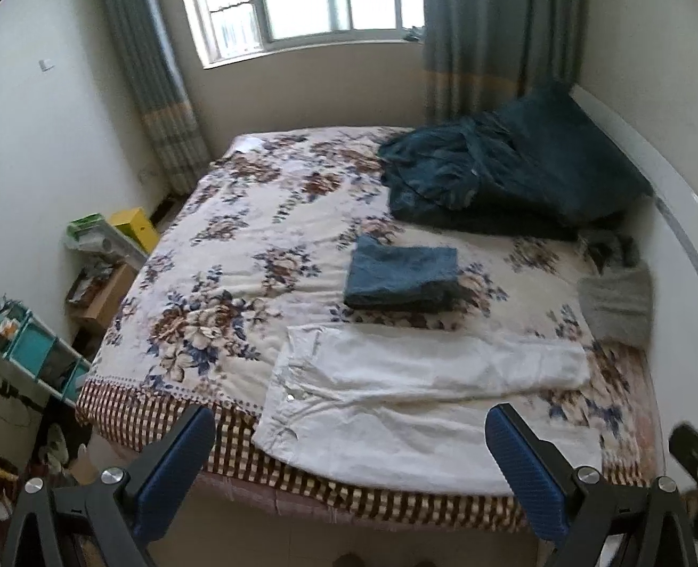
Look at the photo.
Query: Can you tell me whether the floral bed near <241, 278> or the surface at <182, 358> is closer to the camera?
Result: Depth-wise, of the floral bed near <241, 278> and the surface at <182, 358>, the nearer is the surface at <182, 358>.
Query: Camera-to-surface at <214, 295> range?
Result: From the lens, the surface at <214, 295> is about 975 millimetres away.
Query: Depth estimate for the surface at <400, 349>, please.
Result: The surface at <400, 349> sits 828 millimetres from the camera.
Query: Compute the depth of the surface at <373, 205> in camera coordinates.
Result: The distance between the lens and the surface at <373, 205> is 1222 millimetres.
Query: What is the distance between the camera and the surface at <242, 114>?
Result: The z-distance from the camera to the surface at <242, 114> is 1936 millimetres.
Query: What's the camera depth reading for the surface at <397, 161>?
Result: The camera sees the surface at <397, 161> at a depth of 1296 millimetres.
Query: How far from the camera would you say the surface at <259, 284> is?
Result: The camera is separated from the surface at <259, 284> by 990 millimetres.
